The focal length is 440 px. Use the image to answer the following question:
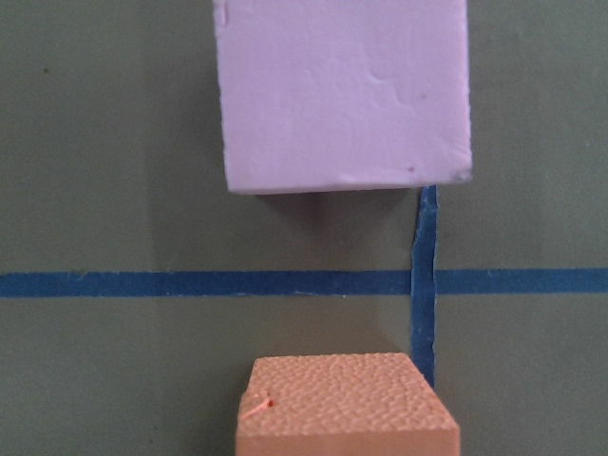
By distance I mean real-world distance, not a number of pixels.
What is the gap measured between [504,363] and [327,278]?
0.079 meters

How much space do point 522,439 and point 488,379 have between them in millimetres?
29

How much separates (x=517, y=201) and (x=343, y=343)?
87mm

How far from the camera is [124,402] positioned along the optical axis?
0.570 ft

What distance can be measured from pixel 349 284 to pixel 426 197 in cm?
4.5

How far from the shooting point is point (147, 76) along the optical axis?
16.6 cm

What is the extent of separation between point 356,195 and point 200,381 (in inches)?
3.74

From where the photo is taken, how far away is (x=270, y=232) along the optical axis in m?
0.171

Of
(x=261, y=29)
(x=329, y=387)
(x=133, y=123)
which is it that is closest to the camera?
(x=261, y=29)

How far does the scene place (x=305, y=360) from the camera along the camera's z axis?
168mm

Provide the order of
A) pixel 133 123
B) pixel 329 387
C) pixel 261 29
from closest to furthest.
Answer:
pixel 261 29 < pixel 329 387 < pixel 133 123

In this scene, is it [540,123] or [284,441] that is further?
[540,123]

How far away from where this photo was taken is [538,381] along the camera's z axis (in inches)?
6.93

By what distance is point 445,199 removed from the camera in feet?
0.561

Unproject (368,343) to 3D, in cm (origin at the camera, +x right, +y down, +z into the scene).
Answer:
(2.5, 4.4, 17.4)

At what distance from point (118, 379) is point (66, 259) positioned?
0.051m

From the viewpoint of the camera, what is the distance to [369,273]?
0.172 metres

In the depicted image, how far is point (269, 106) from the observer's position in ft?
0.358

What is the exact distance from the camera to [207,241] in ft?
0.559

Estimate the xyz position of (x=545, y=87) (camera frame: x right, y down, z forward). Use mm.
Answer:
(93, -55, 169)

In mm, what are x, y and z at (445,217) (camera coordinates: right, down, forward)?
(54, -5, 171)

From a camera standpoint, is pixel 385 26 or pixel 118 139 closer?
pixel 385 26

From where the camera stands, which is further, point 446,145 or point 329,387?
point 329,387
